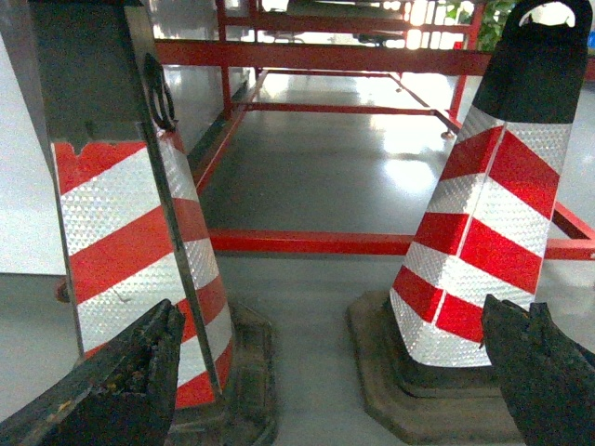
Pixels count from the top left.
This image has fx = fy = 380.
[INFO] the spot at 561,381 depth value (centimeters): 7
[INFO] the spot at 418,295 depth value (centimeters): 66
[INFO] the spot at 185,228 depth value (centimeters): 48
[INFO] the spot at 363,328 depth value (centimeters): 83
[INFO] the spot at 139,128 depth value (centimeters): 40
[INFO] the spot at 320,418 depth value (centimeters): 68
